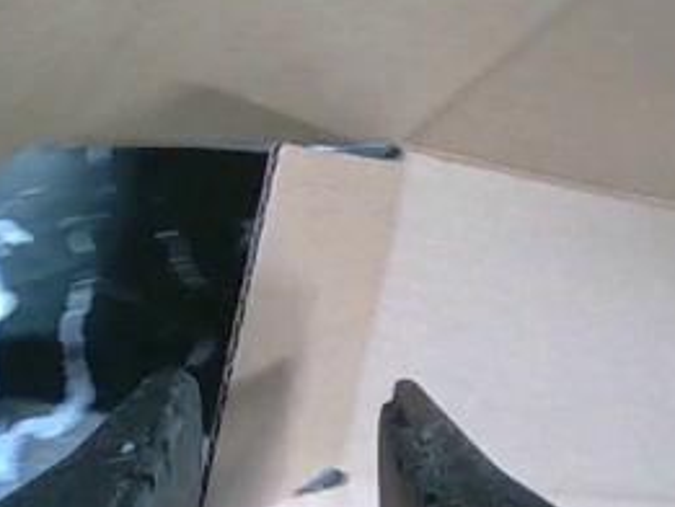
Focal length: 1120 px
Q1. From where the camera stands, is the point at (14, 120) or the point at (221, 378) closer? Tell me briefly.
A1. The point at (14, 120) sits closer.

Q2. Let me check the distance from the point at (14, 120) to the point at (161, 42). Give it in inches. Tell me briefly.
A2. It comes to 1.0 in.

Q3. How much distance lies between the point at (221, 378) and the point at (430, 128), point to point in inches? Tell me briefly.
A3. 2.3 in

